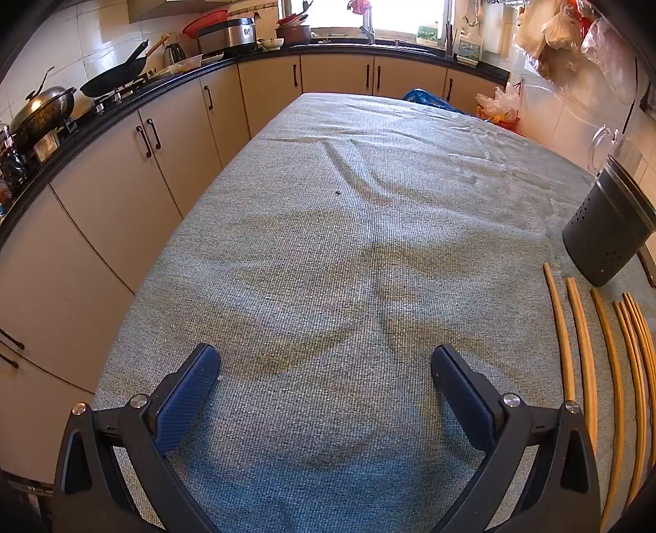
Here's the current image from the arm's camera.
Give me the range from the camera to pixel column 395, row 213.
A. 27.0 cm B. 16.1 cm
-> B
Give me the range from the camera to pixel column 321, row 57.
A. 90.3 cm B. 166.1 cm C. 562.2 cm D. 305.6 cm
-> A
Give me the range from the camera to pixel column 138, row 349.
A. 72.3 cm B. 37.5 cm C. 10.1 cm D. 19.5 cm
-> C
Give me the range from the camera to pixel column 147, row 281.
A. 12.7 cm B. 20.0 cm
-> A
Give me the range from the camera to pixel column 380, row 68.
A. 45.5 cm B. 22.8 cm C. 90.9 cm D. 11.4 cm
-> C
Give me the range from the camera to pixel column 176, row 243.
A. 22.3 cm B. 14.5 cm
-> B
